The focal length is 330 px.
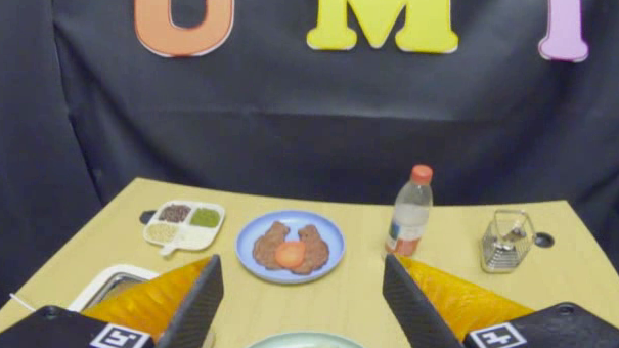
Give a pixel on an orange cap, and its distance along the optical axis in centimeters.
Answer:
(423, 173), 47.8 centimeters

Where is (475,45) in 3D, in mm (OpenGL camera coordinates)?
(397, 330, -650)

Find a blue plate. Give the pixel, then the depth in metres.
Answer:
(325,229), 0.664 metres

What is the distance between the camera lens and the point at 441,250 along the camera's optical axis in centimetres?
60.7

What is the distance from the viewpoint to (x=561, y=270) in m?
0.487

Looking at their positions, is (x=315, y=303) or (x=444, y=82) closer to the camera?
(x=315, y=303)

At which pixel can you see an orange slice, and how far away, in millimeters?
(290, 255), 586 millimeters

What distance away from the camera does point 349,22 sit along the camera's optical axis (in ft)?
2.196

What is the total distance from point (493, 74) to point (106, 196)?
1236 millimetres

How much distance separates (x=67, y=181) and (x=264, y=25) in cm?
79.4

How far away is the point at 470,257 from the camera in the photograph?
578 millimetres

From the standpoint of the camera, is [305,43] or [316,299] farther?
[305,43]

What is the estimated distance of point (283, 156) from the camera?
85.6 cm

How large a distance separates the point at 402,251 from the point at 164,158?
698mm

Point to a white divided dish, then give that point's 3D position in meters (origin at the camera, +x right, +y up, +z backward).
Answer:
(183,225), at (-0.264, -0.134, -0.660)

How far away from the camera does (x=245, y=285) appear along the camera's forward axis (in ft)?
1.804

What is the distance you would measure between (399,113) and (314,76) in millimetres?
230

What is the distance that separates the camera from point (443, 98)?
2.409 feet

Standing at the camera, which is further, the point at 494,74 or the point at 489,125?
the point at 489,125

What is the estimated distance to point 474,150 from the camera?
79.8 cm

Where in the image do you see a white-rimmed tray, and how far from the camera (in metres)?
(107, 284), 0.340 metres

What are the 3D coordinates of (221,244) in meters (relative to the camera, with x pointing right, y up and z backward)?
(-0.175, -0.168, -0.639)

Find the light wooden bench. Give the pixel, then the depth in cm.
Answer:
(349,307), 50.5 cm
